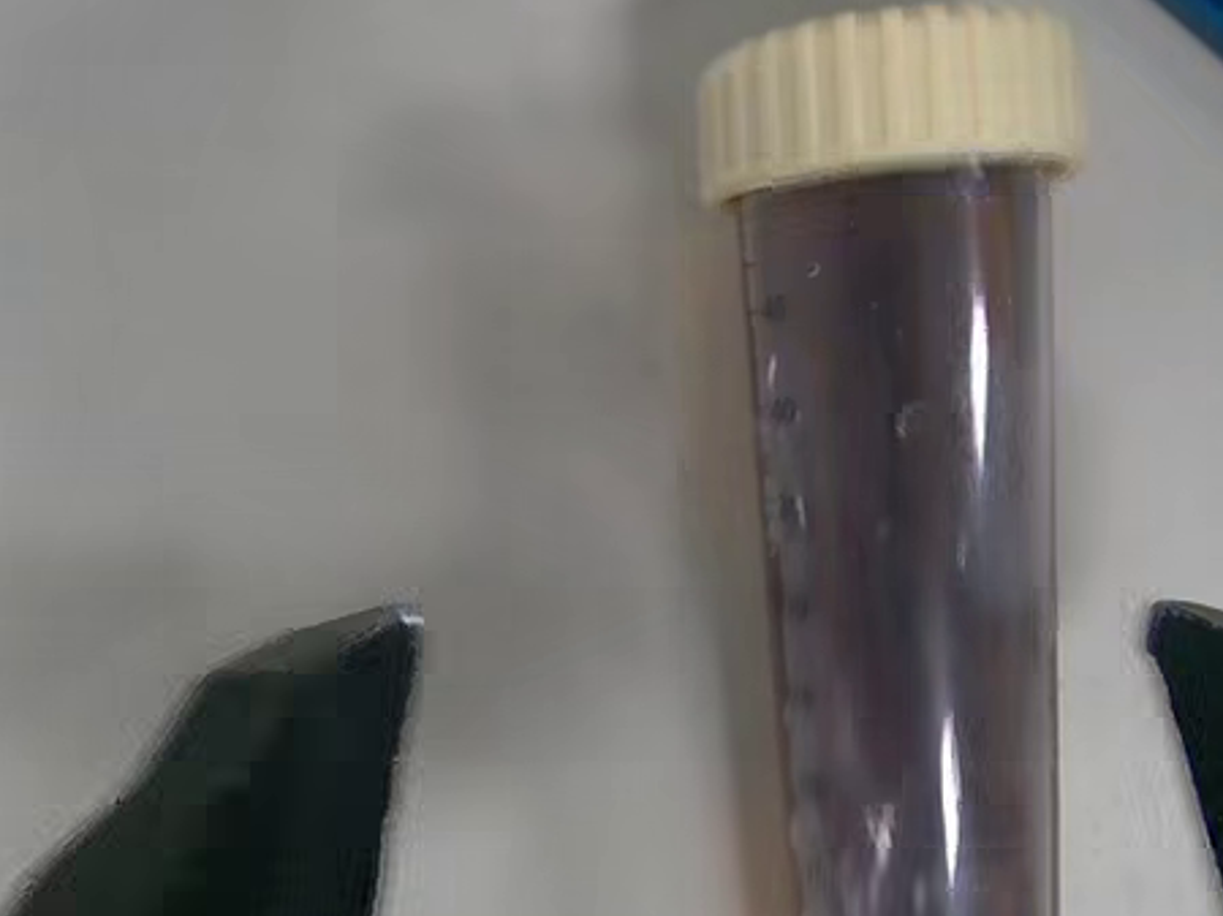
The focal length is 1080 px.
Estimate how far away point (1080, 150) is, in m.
0.095
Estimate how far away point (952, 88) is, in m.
0.089
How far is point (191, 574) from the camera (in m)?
0.125
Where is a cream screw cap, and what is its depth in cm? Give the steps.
Position in the image: (930, 88)
Endpoints: (700, 115), (1079, 80)
Size in the image = sqrt((1079 - 700)**2 + (115 - 80)**2) = 381 px
Real size ~ 3.4 cm
Distance from the camera = focal length * real size / size in the image = 1080 * 3.4 / 381 = 9.6 cm
